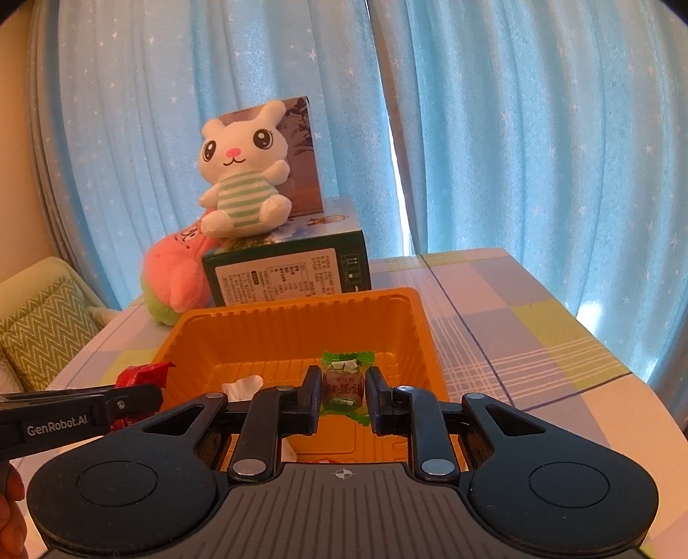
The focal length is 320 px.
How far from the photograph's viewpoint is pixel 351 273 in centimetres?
38.8

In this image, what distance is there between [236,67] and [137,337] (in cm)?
61.9

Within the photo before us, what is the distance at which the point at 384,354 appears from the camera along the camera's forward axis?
0.348 meters

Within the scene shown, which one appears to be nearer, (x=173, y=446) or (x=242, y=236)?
(x=173, y=446)

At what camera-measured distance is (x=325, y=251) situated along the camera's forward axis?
1.234ft

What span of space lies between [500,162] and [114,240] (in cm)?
127.7

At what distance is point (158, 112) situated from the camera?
2.105ft

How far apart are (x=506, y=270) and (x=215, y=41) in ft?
2.774

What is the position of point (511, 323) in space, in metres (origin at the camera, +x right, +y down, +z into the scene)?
(0.217, 0.033, 0.373)

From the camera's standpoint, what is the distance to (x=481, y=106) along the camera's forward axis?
0.515 meters

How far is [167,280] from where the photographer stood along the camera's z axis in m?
0.446

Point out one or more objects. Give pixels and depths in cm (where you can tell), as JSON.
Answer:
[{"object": "red packet", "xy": [140, 375], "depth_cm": 17.9}, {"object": "green wrapper", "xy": [344, 385], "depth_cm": 13.8}, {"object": "cushion", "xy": [47, 327]}, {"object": "dark green box", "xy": [288, 273], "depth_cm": 38.6}, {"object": "orange plastic tray", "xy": [425, 327], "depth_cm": 27.8}, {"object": "white wrapped snack", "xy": [242, 383], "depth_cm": 30.1}]

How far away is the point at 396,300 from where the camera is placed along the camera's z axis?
32.7cm

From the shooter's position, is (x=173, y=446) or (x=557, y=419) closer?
(x=173, y=446)

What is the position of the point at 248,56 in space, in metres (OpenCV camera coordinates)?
(-0.214, -0.549, 0.560)

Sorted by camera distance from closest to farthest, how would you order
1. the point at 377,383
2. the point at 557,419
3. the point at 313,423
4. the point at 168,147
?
1. the point at 313,423
2. the point at 377,383
3. the point at 557,419
4. the point at 168,147

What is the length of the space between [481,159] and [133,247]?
1.131 meters

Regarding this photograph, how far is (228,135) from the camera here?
360 mm
